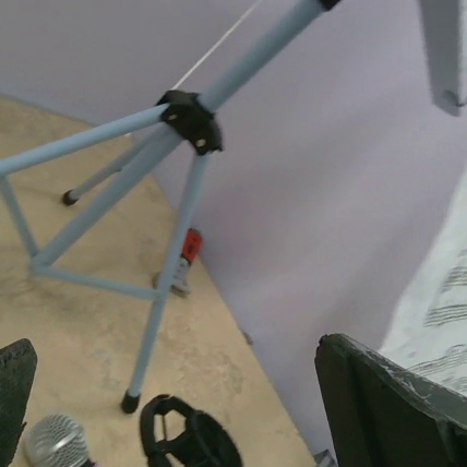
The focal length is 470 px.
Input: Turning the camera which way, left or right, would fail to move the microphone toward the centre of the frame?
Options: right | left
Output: right
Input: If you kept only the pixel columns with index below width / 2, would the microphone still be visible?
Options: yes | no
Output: yes
